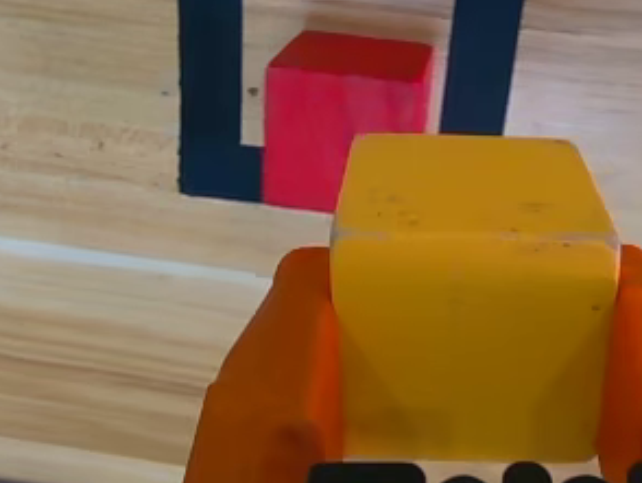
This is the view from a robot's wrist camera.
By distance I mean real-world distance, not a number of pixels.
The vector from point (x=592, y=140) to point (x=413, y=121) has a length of 7 cm.
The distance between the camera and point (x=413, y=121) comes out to 22 cm.
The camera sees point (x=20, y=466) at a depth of 37 cm.
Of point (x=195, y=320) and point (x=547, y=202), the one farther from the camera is point (x=195, y=320).
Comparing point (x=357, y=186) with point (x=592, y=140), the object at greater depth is point (x=592, y=140).
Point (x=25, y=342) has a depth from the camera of 33 cm.
